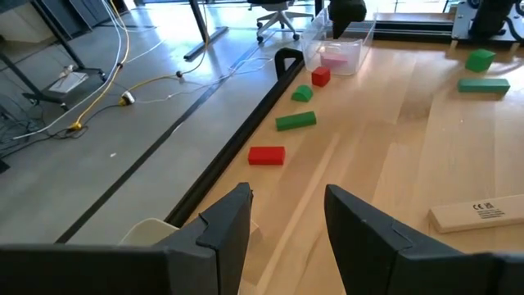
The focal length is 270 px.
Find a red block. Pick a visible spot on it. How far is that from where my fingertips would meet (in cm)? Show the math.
Where the fingertips would meet: at (289, 197), depth ≈ 11.0 cm
Red block: at (264, 155), depth ≈ 45.8 cm
Forward = object depth − fingertip depth = 45.8 − 11.0 = 34.8 cm
Right of the fingertips ≈ -0.9 cm
Down from the fingertips ≈ -1.1 cm
Distance = √(forward² + right² + down²) = √(34.8² + (-0.9)² + (-1.1)²) = 34.8 cm
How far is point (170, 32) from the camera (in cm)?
358.0
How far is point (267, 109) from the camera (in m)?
0.560
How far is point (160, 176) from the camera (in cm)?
167.5
